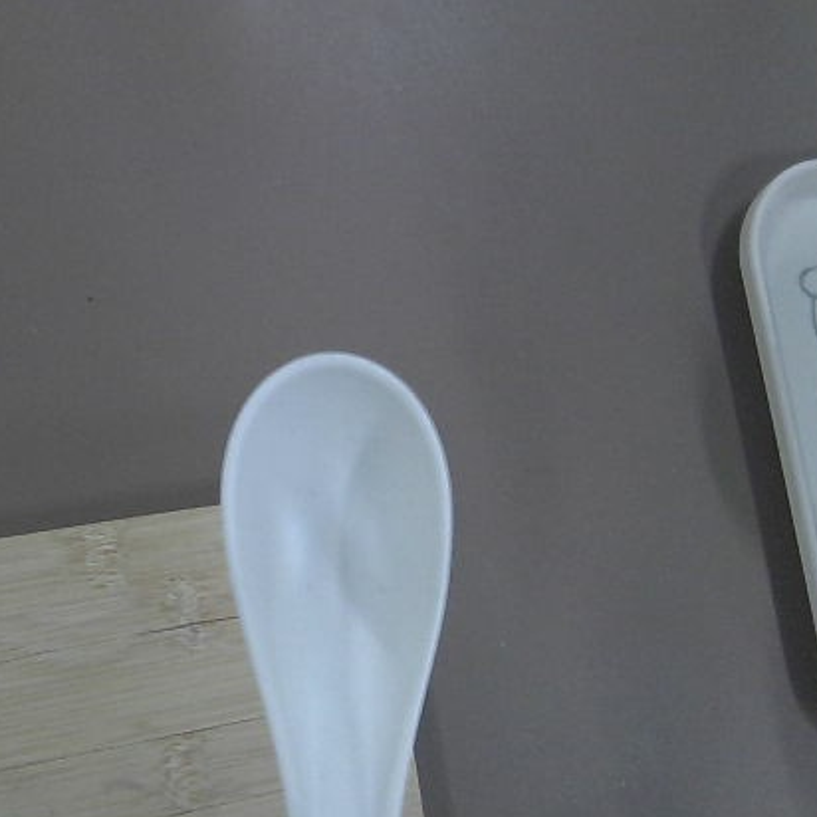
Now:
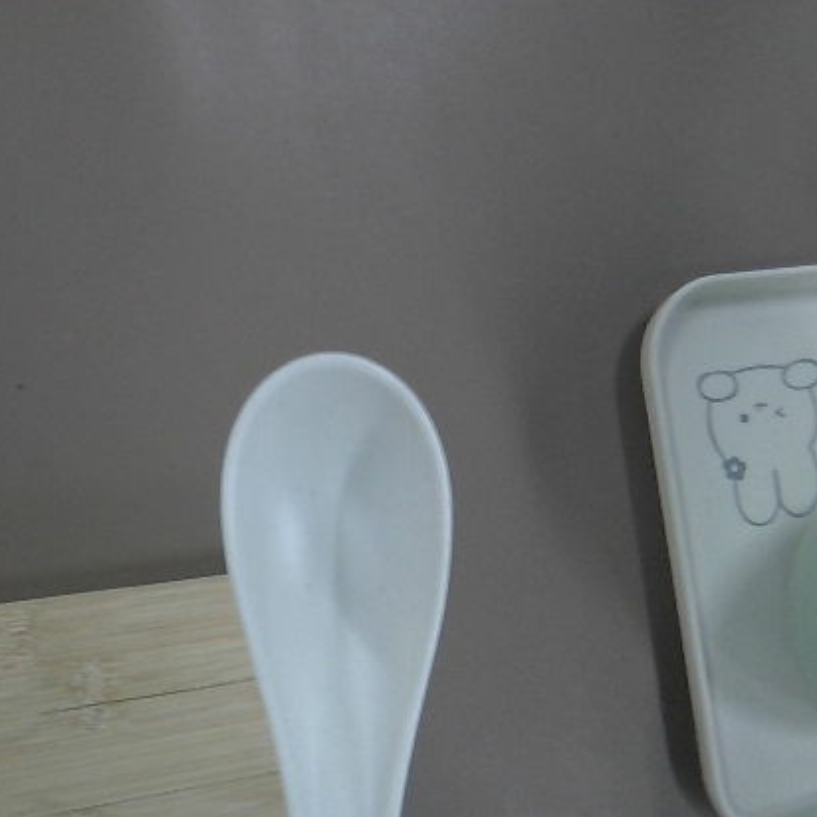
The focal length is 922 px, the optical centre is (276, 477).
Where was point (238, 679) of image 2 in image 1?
hidden
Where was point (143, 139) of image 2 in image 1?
[210, 45]
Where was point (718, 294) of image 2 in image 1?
out of view
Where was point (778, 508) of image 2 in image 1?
out of view
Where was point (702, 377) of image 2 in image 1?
[805, 272]
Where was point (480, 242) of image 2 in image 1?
[564, 140]
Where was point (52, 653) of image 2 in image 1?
[145, 571]
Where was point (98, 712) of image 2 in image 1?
[195, 632]
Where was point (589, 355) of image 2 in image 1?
[685, 254]
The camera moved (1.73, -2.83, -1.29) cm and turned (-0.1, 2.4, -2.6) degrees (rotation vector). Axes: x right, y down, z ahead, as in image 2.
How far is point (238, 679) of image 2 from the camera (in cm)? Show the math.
Same point in image 1: hidden, so can't triangulate
Estimated depth ≈ 29.5 cm
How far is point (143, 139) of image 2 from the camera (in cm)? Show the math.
Same point in image 1: (210, 45)
Lens distortion: small
Corrected for the turn = (210, 45) rotated by (0.1, -2.4, 2.6) degrees = (191, 38)
Shift in y = 38 − 139 = -101 px
Pixels from centre = 38 − 477 = -439 px
Depth = (focal length × move down − pixels from centre × move ahead) / shift = (922 × (-2.83) − (-439) × (-1.29)) / (-101) = (-2609.26 − 566.31) / (-101) = -3175.57 / (-101) = 31.4 cm
